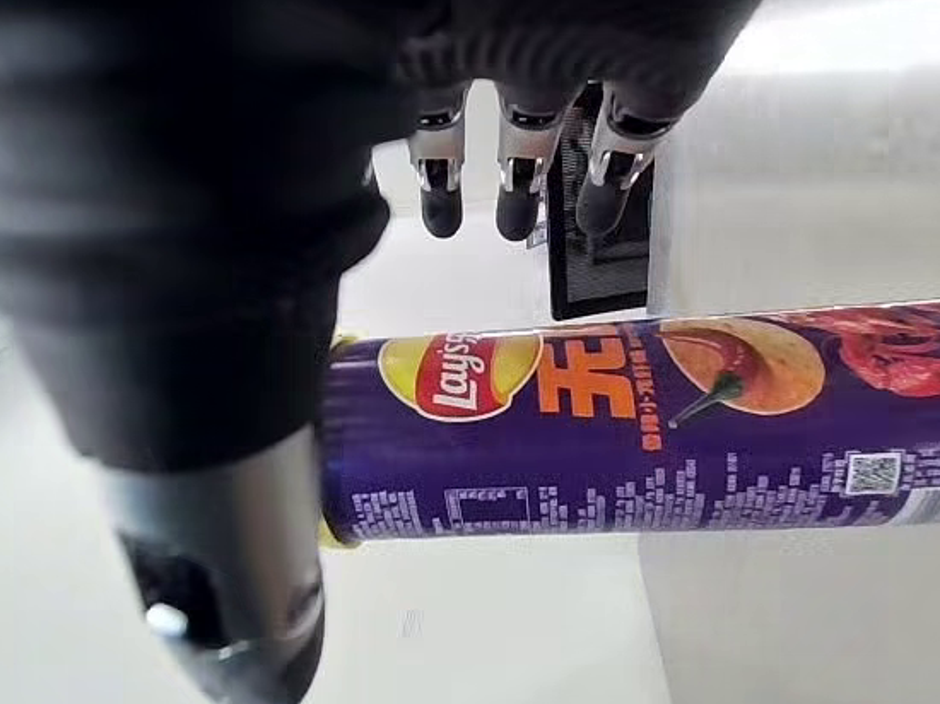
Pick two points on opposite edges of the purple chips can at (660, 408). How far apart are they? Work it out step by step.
True size: about 4.3 cm
Opposite edges: (654, 321), (669, 529)
Size in pixels = sqrt((669 - 654)^2 + (529 - 321)^2) = 209 px
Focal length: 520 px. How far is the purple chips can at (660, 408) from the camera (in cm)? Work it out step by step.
Distance from the camera = focal length * true size / size in pixels = 520 * 4.3 / 209 = 10.7 cm
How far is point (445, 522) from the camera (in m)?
0.104
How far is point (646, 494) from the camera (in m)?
0.101
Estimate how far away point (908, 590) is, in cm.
22.5
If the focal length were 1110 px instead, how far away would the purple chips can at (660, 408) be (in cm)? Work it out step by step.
Distance from the camera = focal length * true size / size in pixels = 1110 * 4.3 / 209 = 22.8 cm
